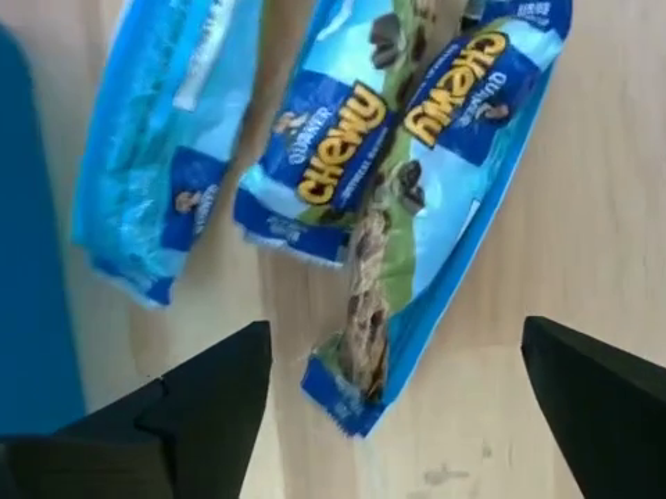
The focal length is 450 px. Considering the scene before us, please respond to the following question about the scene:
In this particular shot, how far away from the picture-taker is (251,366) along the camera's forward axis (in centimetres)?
9.2

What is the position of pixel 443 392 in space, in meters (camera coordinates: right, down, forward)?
(0.035, 0.046, 0.142)

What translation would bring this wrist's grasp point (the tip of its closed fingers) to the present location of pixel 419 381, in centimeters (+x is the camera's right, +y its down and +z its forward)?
(1.3, 2.2, 3.3)

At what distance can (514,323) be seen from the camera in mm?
137

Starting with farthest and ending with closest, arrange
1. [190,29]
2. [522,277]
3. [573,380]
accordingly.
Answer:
[522,277] → [190,29] → [573,380]

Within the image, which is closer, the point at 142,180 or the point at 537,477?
the point at 142,180

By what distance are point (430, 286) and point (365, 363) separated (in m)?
0.031

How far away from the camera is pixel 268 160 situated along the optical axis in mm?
112

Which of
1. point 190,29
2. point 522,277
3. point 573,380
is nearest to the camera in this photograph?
point 573,380

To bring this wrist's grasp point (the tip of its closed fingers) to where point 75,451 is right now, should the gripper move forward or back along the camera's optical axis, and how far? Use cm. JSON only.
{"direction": "back", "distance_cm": 6.5}

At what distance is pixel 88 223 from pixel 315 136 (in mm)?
64

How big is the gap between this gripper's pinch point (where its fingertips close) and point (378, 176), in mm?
40

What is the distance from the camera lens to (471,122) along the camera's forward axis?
11.2 cm

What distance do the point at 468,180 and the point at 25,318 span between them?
5.00 inches

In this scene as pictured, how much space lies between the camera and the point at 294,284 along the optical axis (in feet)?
0.462

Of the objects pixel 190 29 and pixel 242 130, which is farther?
pixel 242 130

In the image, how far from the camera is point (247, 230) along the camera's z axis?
0.120 m

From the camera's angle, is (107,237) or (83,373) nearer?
(107,237)

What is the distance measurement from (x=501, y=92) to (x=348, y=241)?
0.055 m

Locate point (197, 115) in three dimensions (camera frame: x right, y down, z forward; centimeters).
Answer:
(-3.4, -3.4, 11.5)

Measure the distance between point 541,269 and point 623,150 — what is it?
42mm

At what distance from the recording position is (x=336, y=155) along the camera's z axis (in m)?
0.110

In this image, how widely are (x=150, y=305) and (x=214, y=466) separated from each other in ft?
0.218

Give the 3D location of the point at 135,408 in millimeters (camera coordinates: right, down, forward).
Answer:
(-28, 23, 65)

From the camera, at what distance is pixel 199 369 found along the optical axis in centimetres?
7.9

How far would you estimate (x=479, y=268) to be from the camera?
0.444 feet

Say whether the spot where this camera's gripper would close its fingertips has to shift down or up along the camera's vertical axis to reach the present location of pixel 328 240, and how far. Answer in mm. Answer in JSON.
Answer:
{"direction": "up", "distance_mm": 23}
